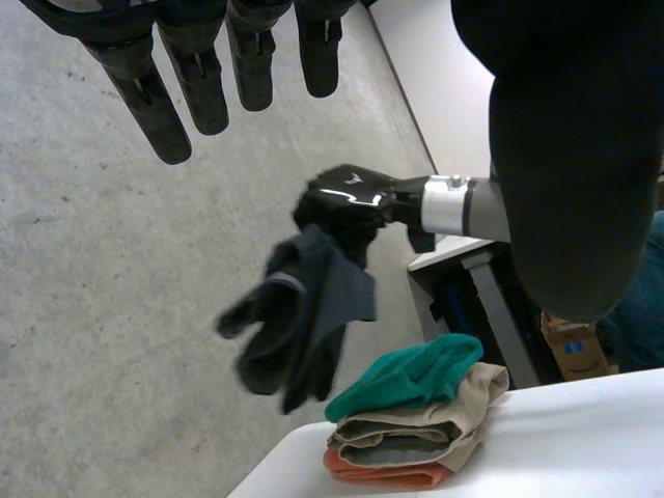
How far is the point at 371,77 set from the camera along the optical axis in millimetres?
2266

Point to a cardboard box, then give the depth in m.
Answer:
[573,348], 1.615 m

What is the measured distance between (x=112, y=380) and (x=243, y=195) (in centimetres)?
55.6

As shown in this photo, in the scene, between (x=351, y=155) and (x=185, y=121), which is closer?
(x=185, y=121)

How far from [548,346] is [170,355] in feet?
5.05

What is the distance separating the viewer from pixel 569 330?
63.51 inches

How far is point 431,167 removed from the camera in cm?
265.1

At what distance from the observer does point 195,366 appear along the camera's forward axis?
77.7 cm

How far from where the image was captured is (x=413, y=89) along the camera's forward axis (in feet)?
8.35

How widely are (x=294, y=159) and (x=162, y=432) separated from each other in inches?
35.13

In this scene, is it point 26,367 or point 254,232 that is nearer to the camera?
point 26,367

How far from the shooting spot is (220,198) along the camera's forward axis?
0.99 meters

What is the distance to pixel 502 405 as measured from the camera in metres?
0.64

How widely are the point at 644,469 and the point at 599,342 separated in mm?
1362

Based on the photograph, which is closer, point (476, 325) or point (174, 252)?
point (174, 252)

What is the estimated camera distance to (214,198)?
96.7 centimetres

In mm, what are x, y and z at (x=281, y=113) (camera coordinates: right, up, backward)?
(-171, 463, -1356)

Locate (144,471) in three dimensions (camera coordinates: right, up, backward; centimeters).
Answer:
(-29.9, -34.8, -64.0)
